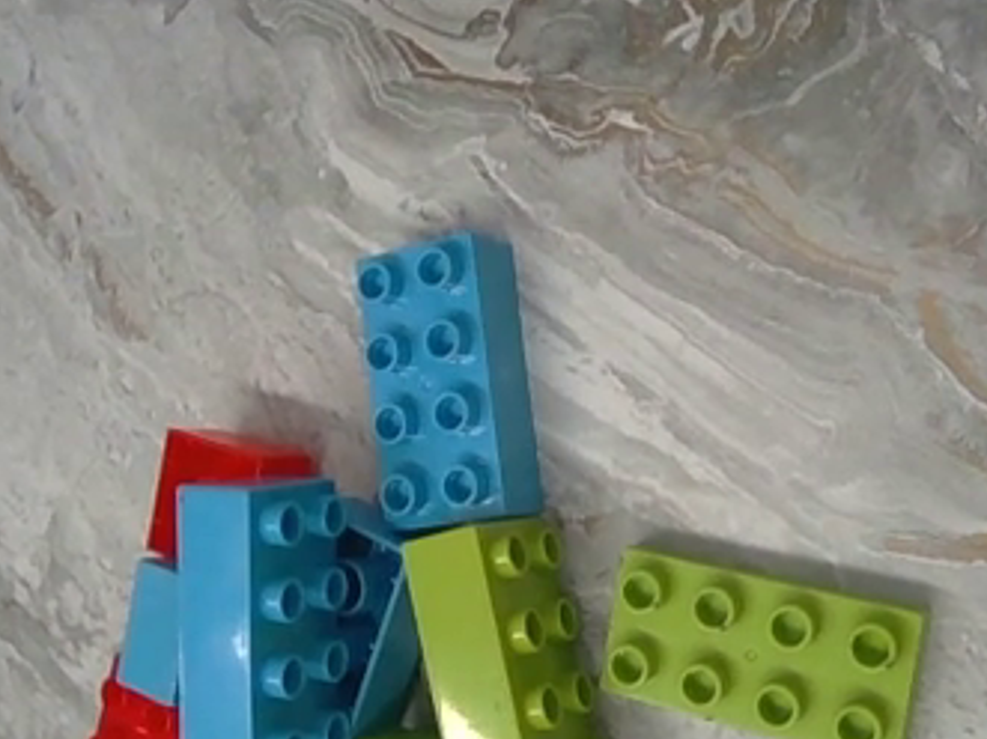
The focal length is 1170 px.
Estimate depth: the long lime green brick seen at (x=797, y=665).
23.2 cm.

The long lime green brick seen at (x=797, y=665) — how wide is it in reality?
3.1 cm.

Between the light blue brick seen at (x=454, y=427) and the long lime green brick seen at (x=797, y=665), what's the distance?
8.8 cm.

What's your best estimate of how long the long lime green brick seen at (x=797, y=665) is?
6.2 cm.

